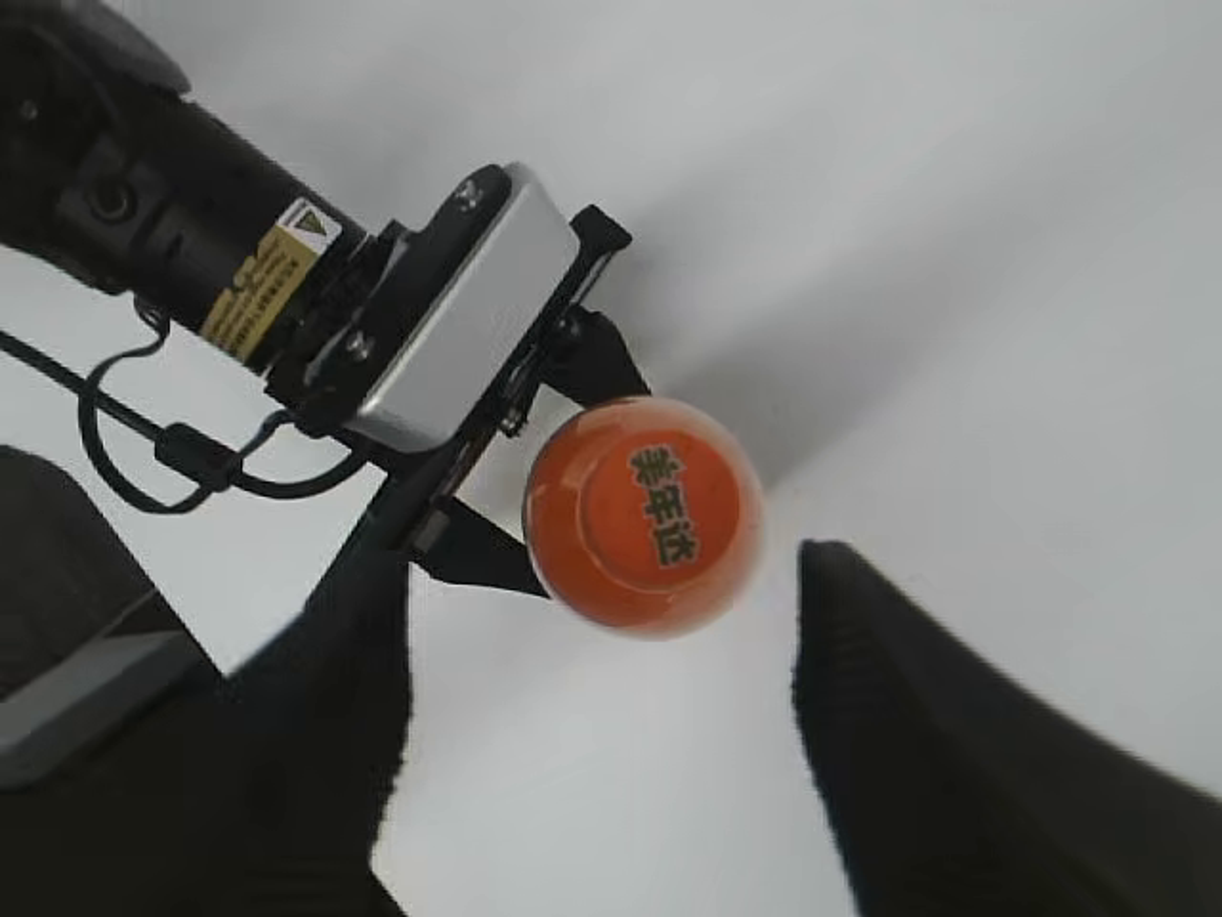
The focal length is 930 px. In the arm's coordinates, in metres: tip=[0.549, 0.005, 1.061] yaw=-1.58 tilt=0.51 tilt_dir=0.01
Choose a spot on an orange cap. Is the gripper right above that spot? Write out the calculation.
Orange cap: pixel (642, 495)
Spot straight below the gripper: (604, 583)
Offset right in the picture ≈ 0.007 m
Offset up in the picture ≈ 0.016 m
Picture right, in the arm's axes = (cos(yaw), sin(yaw)) = (cos(-1.58), sin(-1.58)) = (-0.009, -1.000)
Picture up, in the arm's axes = (-sin(yaw), cos(yaw)) = (1.000, -0.009)
Move = offset right * picture right + offset up * picture up = 0.007 * (-0.009, -1.000) + 0.016 * (1.000, -0.009) = (0.016, -0.007) m
New position = tip + move = (0.549, 0.005) + (0.016, -0.007) = (0.565, -0.002) m
Length of the move = sqrt(0.016^2 + (-0.007)^2) = 0.017 m
Lined up (within 0.02 m)? 0.017 < 0.02, so yes
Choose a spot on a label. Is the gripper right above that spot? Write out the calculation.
Label: pixel (243, 314)
Spot straight below the gripper: (604, 583)
Offset right in the picture ≈ -0.102 m
Offset up in the picture ≈ 0.070 m
Picture right, in the arm's axes = (cos(yaw), sin(yaw)) = (cos(-1.58), sin(-1.58)) = (-0.009, -1.000)
Picture up, in the arm's axes = (-sin(yaw), cos(yaw)) = (1.000, -0.009)
Move = offset right * picture right + offset up * picture up = -0.102 * (-0.009, -1.000) + 0.070 * (1.000, -0.009) = (0.071, 0.101) m
New position = tip + move = (0.549, 0.005) + (0.071, 0.101) = (0.620, 0.106) m
Length of the move = sqrt(0.071^2 + 0.101^2) = 0.123 m
Lined up (within 0.02 m)? 0.123 >= 0.02, so no
